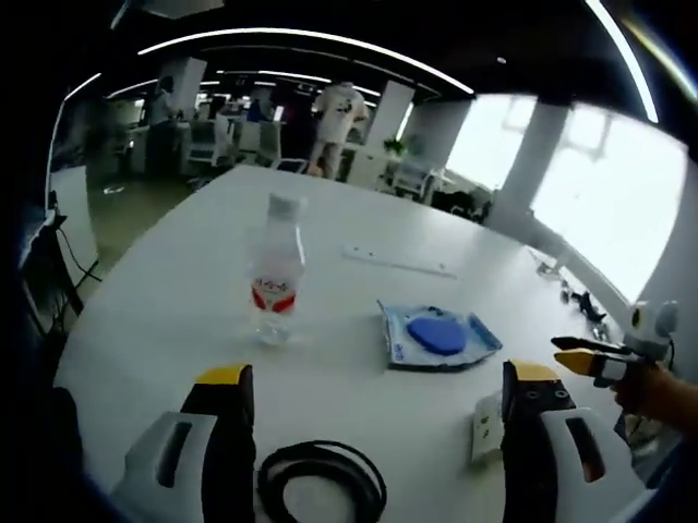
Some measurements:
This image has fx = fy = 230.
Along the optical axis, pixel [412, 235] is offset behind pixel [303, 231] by 0.19m.
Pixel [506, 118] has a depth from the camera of 2.65m.
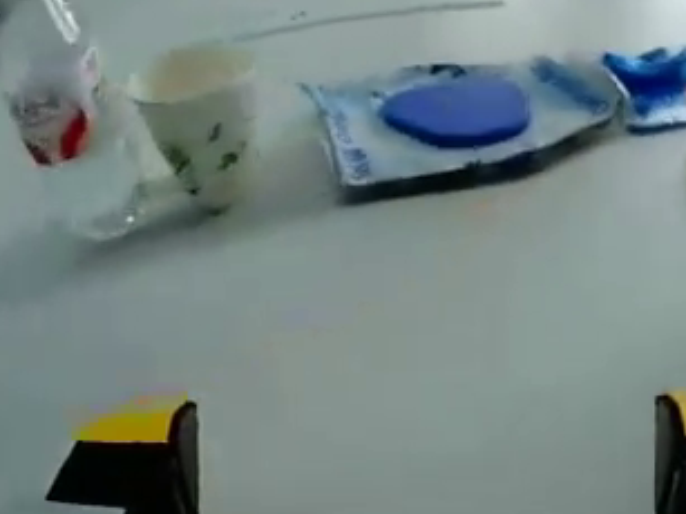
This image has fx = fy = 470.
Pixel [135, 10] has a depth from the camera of 0.51m.
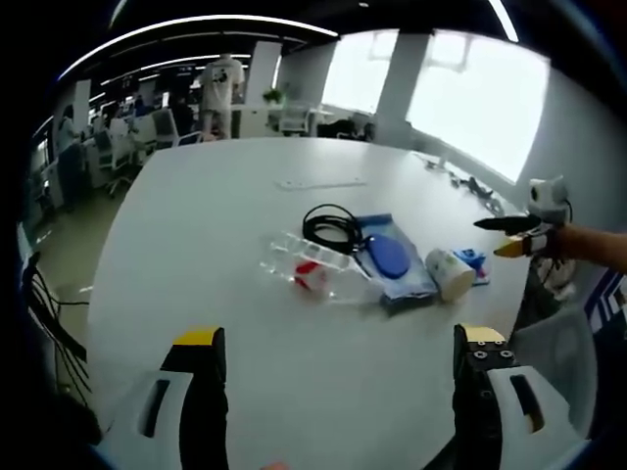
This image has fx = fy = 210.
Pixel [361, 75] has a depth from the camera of 2.87m.
